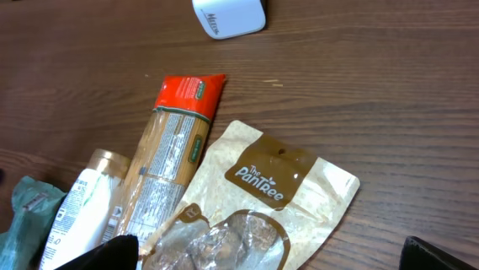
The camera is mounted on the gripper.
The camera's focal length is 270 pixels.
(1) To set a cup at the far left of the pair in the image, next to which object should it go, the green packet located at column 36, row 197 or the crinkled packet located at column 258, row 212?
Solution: the green packet
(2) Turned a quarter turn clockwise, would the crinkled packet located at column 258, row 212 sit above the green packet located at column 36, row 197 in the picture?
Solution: no
